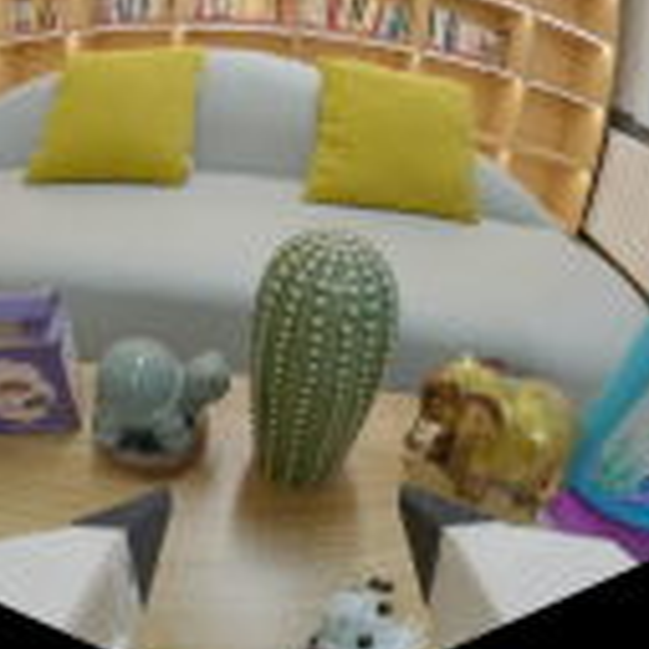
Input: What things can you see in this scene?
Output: There is a cactus ornament, a turtle figurine, a golden elephant figurine, a purple box, a small pale figurine, a blue item, a table, a sofa with two cushions, and bookshelves with books.
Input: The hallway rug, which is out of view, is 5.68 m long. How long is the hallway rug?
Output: 5.68 m
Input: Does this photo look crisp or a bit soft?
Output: Soft and slightly blurry
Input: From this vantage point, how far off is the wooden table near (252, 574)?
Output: About 24.7 cm
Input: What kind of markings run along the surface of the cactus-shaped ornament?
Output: Rows of raised pale dots
